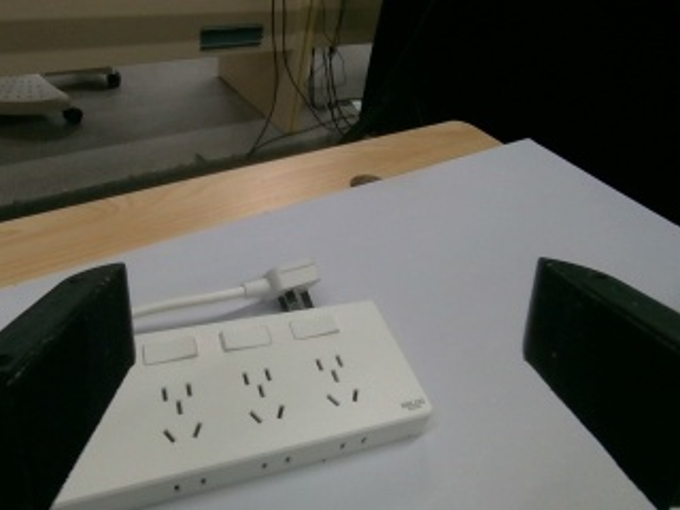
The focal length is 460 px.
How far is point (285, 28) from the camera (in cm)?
149.3
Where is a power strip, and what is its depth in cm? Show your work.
Location: (260, 396)
Edge pixels: (211, 324), (248, 477)
Span in the image = sqrt((248 - 211)^2 + (477 - 324)^2) = 157 px
Physical span ≈ 8.7 cm
Distance from the camera = focal length * physical span / span in the image = 460 * 8.7 / 157 = 25.5 cm
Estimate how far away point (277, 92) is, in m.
1.755
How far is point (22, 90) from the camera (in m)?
1.584
